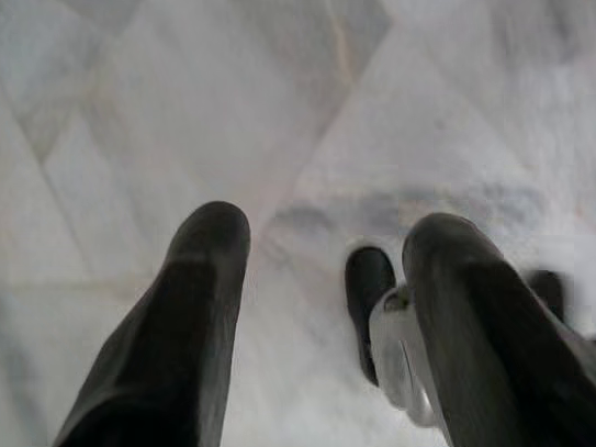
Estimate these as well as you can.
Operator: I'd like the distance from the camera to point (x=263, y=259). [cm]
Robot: Roughly 63.1 cm.
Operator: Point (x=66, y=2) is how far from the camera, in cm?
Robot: Roughly 62.5 cm from the viewpoint.
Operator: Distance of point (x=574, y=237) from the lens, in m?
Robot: Around 0.630 m.
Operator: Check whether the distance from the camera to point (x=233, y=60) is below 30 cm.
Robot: no
